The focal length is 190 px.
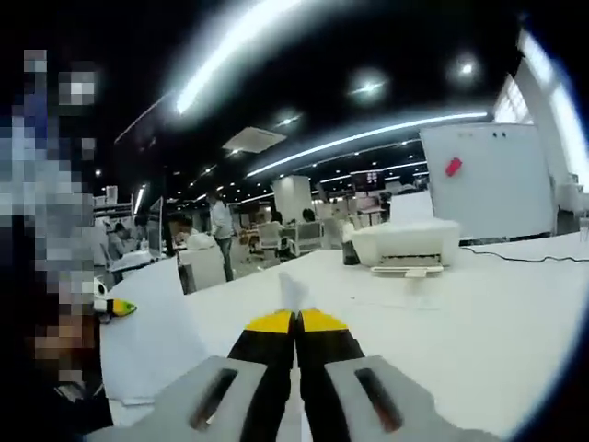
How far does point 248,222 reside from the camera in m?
5.249

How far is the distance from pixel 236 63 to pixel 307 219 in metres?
2.434

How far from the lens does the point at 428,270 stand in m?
0.493

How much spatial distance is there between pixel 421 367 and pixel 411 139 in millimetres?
5280

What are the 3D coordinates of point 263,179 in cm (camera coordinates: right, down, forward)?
(-89.1, -127.6, 536.1)

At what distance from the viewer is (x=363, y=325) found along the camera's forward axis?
1.106 feet

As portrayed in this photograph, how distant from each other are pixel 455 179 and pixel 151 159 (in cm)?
142.9

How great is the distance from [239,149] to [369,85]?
8.531 ft

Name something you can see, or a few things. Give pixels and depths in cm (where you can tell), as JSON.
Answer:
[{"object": "white printer", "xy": [405, 247], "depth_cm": 62.0}, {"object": "white table", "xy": [497, 313]}, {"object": "whiteboard", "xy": [483, 180]}]

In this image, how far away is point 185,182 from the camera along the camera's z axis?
15.142 feet

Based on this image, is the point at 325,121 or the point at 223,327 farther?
the point at 325,121

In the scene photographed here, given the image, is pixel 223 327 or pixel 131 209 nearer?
pixel 223 327

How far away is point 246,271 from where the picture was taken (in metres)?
3.498

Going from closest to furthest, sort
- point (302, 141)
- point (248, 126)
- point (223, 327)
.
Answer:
point (223, 327)
point (248, 126)
point (302, 141)

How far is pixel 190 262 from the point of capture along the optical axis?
5.769 feet

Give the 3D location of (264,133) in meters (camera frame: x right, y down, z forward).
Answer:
(-0.510, -1.507, 2.978)

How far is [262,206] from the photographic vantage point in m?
5.395

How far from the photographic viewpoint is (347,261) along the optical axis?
796 mm
